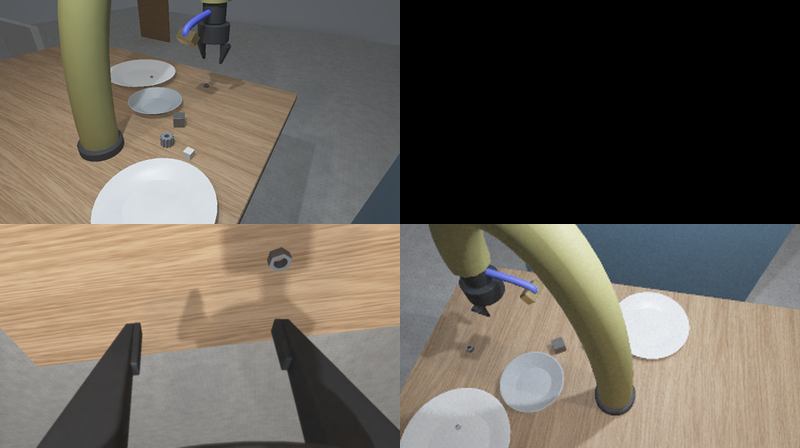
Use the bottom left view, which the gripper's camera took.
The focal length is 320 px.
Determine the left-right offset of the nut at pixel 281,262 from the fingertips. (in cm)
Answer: right 7.2 cm
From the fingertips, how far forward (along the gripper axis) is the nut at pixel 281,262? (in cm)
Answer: 12.2 cm
